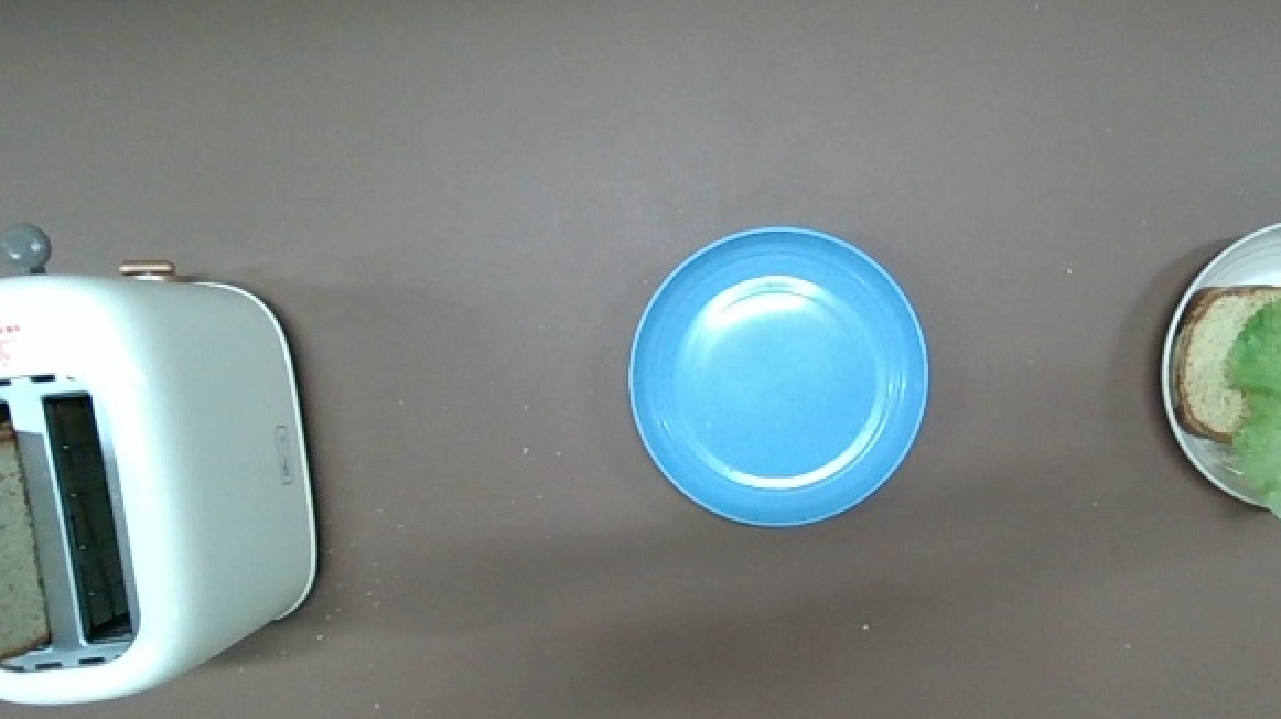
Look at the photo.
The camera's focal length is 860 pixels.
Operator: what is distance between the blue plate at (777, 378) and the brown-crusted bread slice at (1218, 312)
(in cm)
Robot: As the crow flies, the blue plate at (777, 378) to the brown-crusted bread slice at (1218, 312) is 30 cm.
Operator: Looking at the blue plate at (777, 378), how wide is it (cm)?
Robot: Measured across, the blue plate at (777, 378) comes to 20 cm.
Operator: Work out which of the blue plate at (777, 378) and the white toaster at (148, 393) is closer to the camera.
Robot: Between the blue plate at (777, 378) and the white toaster at (148, 393), the one closer to the camera is the white toaster.
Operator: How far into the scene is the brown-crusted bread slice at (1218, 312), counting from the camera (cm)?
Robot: The brown-crusted bread slice at (1218, 312) sits 57 cm from the camera.
